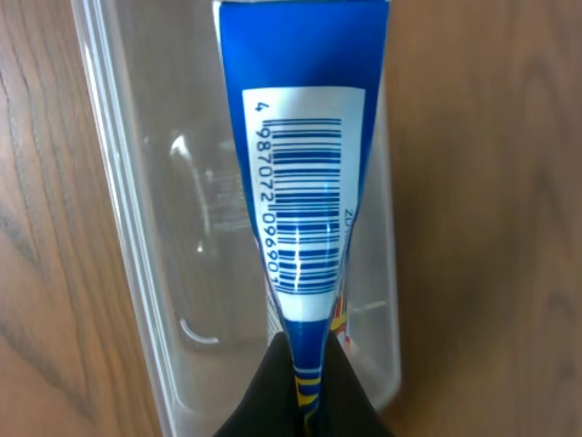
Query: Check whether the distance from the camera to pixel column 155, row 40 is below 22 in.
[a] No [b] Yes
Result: b
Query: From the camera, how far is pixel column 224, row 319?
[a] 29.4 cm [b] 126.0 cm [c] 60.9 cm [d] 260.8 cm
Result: a
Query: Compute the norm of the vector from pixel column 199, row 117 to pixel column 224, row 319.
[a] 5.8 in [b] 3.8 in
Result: a
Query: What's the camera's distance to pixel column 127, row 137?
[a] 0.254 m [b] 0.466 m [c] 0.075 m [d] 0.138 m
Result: a
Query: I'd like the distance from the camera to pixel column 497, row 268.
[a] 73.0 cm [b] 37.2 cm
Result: b
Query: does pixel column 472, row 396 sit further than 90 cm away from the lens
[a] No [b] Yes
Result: a
